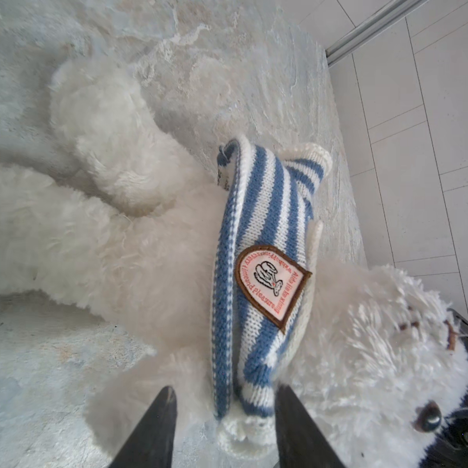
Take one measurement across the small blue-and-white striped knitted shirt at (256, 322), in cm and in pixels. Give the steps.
True size ~ 13.5 cm
Edge pixels: (246, 425), (275, 154)
Size in pixels = sqrt((275 - 246)**2 + (425 - 154)**2) = 273 px
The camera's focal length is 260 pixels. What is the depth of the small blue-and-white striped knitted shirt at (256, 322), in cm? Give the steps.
Depth = focal length * true size / size in pixels = 260 * 13.5 / 273 = 12.9 cm
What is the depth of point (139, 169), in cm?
16.5
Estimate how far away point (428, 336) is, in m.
0.117
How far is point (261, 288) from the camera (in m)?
0.123
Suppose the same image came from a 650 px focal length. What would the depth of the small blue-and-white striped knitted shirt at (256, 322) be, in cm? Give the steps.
Depth = focal length * true size / size in pixels = 650 * 13.5 / 273 = 32.1 cm
